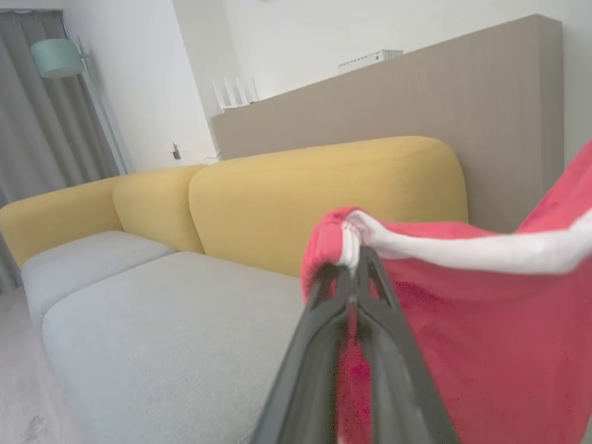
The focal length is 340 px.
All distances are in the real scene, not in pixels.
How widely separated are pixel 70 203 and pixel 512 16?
2554 millimetres

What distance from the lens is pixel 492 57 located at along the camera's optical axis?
2.404 feet

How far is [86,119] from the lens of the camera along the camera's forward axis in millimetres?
3174

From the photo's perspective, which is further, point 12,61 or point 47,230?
point 12,61

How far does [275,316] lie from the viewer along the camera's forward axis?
776mm

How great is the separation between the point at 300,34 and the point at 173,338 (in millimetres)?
1341

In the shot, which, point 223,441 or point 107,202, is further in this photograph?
point 107,202

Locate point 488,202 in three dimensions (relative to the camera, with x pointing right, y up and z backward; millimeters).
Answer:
(521, 55, -850)

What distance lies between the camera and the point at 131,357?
767mm

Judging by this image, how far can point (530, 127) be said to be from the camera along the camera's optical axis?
0.72 meters

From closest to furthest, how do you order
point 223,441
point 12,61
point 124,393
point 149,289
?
point 223,441 < point 124,393 < point 149,289 < point 12,61

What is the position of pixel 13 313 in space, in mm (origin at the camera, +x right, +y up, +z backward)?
(-1769, -580, -2336)

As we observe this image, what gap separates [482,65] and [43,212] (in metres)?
2.53

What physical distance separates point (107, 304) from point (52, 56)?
7.340 feet

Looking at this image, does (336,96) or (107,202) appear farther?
(107,202)

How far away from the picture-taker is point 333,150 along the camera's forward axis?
0.93 m

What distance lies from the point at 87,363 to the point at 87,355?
0.04 m

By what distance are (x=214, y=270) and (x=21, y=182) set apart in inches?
101.70

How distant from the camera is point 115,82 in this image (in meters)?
2.60

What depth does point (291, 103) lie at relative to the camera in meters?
1.32

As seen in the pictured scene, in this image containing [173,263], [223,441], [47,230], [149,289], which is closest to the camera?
[223,441]

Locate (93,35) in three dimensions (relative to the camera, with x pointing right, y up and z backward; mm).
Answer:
(-1436, 1331, -2622)

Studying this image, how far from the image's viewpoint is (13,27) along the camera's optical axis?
111.43 inches
